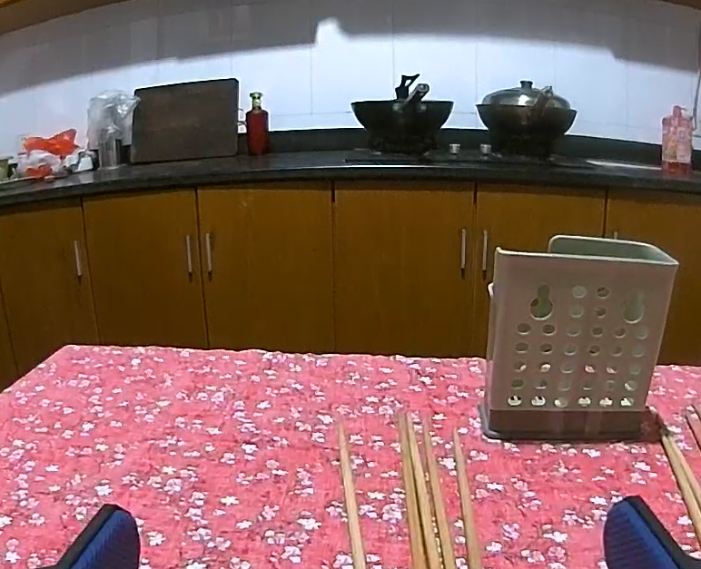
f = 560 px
hey which is further back, the beige perforated utensil holder located at (x=573, y=337) or the spot at pixel (x=504, y=544)
Answer in a sentence.
Comparing the beige perforated utensil holder located at (x=573, y=337) with the spot at pixel (x=504, y=544), the object at greater depth is the beige perforated utensil holder located at (x=573, y=337).
Please tell me the depth of the spot at pixel (x=257, y=467) as seen from the camera. Answer in a sentence.
The distance between the camera and the spot at pixel (x=257, y=467) comes out to 367 mm.
farther from camera: the spot at pixel (x=668, y=146) than the spot at pixel (x=337, y=299)? Return a boolean.
true
The beige perforated utensil holder located at (x=573, y=337) to the spot at pixel (x=257, y=467), how far? Answer in a sentence.
A string stretched from the beige perforated utensil holder located at (x=573, y=337) to the spot at pixel (x=257, y=467) would measure 238 mm.
How far is the spot at pixel (x=73, y=493) from me, looking through this camera? Answer in a sentence.
The spot at pixel (x=73, y=493) sits 327 mm from the camera.
Which is the more faraway one, the spot at pixel (x=260, y=527) or the spot at pixel (x=297, y=83)? Answer in a sentence.
Of the spot at pixel (x=260, y=527) and the spot at pixel (x=297, y=83), the one sitting further away is the spot at pixel (x=297, y=83).
